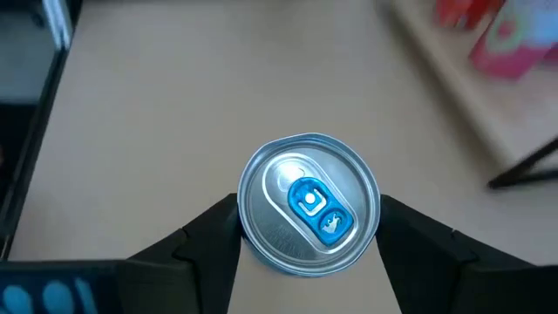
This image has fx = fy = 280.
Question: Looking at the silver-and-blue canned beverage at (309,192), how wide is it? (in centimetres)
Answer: 4.7 centimetres

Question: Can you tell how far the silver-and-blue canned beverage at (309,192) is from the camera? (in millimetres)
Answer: 94 millimetres

